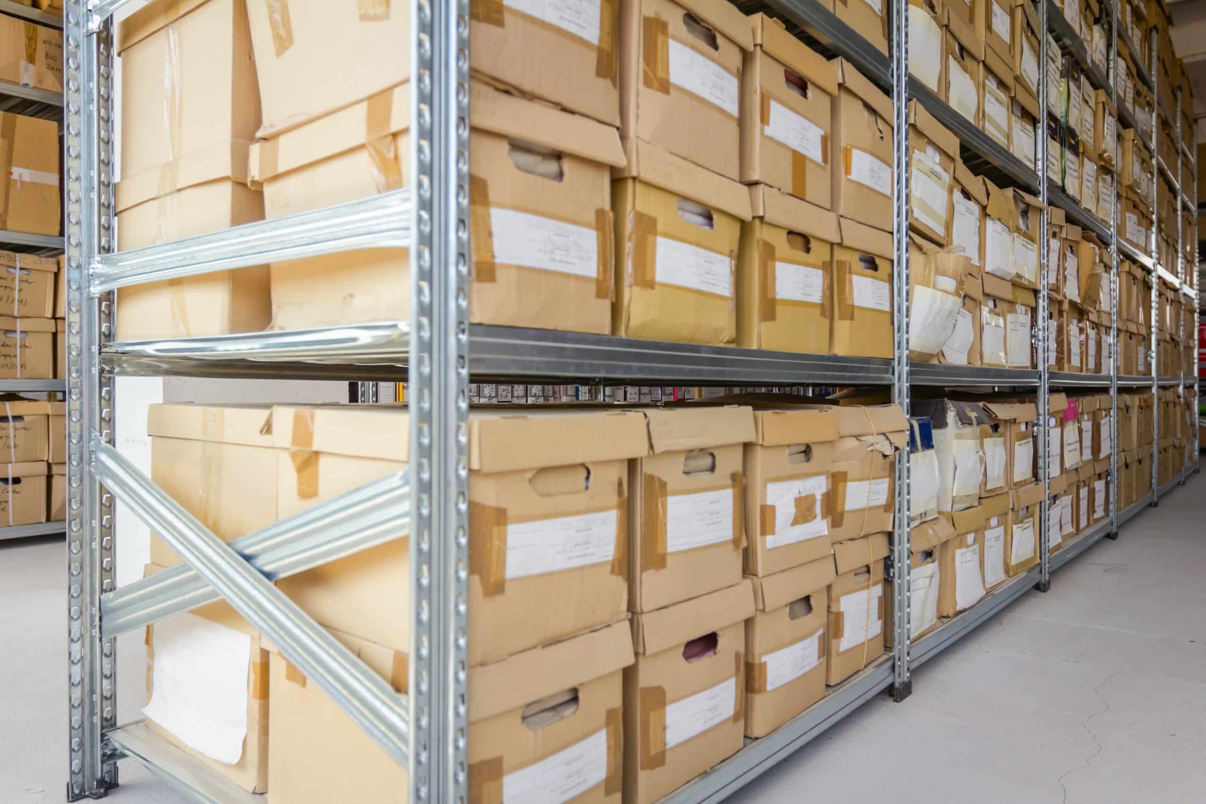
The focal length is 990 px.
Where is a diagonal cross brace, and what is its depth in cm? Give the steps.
Position in the image: (262, 606)
Edge pixels: (91, 445), (409, 742)
Apparent span = √((409 − 91)² + (742 − 445)²) = 435 px
Physical span ≈ 54.6 cm
Depth = focal length × physical span ÷ apparent span = 990 × 54.6 ÷ 435 = 124.3 cm
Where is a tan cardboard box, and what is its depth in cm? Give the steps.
Position in the image: (209, 665)
Edge pixels: (156, 564), (248, 791)
Apparent span = √((248 − 156)² + (791 − 564)²) = 245 px
Physical span ≈ 36.3 cm
Depth = focal length × physical span ÷ apparent span = 990 × 36.3 ÷ 245 = 146.7 cm
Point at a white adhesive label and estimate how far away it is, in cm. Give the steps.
Position in the image: (560, 544)
Edge pixels: (507, 555), (614, 531)
Apparent span = √((614 − 507)² + (555 − 531)²) = 110 px
Physical span ≈ 13.3 cm
Depth = focal length × physical span ÷ apparent span = 990 × 13.3 ÷ 110 = 119.7 cm
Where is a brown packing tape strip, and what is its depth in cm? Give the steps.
Position in the image: (481, 231)
Edge pixels: (476, 176), (485, 281)
Apparent span = √((485 − 476)² + (281 − 176)²) = 105 px
Physical span ≈ 11.9 cm
Depth = focal length × physical span ÷ apparent span = 990 × 11.9 ÷ 105 = 112.2 cm
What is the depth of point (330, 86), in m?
1.204
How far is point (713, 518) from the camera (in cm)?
147.7
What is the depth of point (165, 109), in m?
1.500
